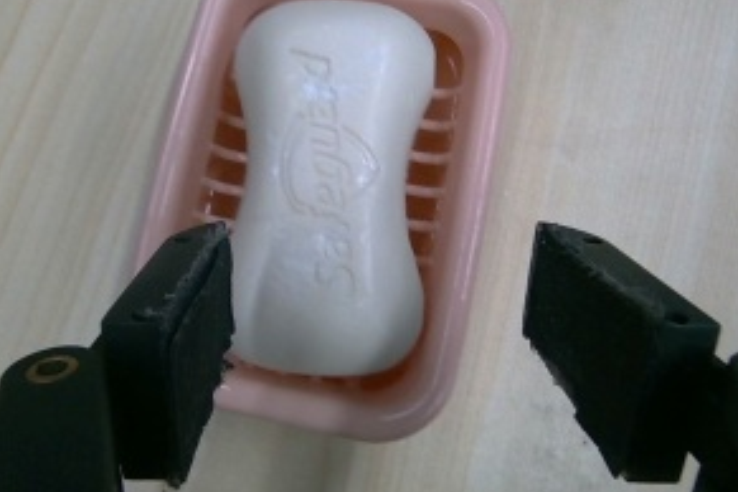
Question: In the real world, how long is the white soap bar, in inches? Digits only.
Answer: 3.5

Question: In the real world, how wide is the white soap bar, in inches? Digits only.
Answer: 1.4

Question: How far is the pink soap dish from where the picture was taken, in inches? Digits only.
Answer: 5.2

